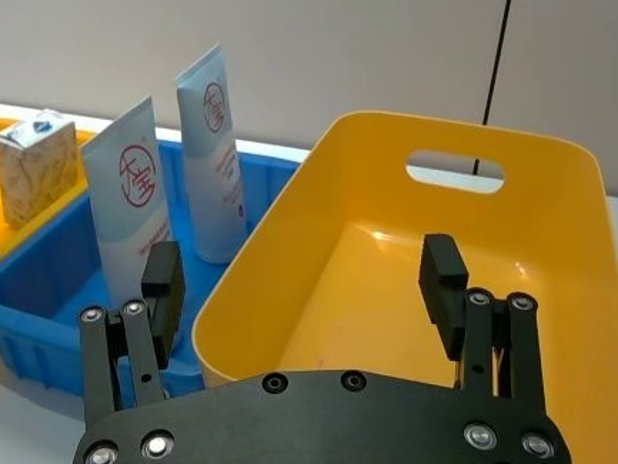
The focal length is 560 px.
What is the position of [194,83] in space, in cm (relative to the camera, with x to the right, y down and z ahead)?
(-7.8, -10.1, 37.2)

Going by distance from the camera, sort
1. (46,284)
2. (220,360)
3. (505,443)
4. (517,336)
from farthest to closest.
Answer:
(46,284) > (220,360) > (517,336) > (505,443)

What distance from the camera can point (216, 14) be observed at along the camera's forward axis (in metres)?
0.571

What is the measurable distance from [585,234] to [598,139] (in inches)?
8.54

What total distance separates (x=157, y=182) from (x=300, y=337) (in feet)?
0.495

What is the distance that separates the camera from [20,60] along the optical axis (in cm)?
68.3

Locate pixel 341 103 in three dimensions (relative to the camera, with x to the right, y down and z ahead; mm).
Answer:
(35, -138, 598)

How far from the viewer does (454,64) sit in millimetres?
532

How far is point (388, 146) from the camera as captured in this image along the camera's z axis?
0.457 metres

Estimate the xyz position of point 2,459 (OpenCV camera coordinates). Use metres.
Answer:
(-0.184, 0.136, 0.335)

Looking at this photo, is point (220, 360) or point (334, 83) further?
point (334, 83)

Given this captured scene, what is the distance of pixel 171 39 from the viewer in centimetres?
60.5

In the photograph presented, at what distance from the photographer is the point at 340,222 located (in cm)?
49.9

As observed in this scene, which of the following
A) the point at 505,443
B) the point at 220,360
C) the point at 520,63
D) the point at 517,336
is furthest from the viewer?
the point at 520,63

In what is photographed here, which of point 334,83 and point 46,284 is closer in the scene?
point 46,284

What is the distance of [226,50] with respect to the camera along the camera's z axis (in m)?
0.592

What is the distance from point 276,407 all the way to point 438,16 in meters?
0.470

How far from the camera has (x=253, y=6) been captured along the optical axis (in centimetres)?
55.4

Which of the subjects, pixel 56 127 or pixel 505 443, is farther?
pixel 56 127

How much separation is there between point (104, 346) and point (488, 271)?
1.206 feet

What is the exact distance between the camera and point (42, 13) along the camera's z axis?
0.631 metres

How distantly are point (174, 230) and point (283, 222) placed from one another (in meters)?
0.171
